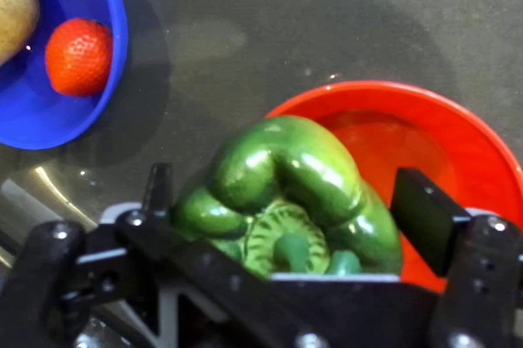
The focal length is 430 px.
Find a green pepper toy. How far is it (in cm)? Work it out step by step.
Pixel: (282, 205)
Opposite edges: (180, 198), (376, 194)
Size in the image = sqrt((376 - 180)**2 + (198 - 194)**2) = 196 px
Actual size ~ 6.5 cm
Depth = focal length * actual size / size in the image = 430 * 6.5 / 196 = 14.3 cm
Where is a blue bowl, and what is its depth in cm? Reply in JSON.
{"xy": [30, 118], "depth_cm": 28.3}
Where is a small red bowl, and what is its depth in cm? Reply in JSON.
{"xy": [401, 128], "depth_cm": 22.9}
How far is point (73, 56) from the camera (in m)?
0.23
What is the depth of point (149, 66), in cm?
26.9
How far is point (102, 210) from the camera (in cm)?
31.3
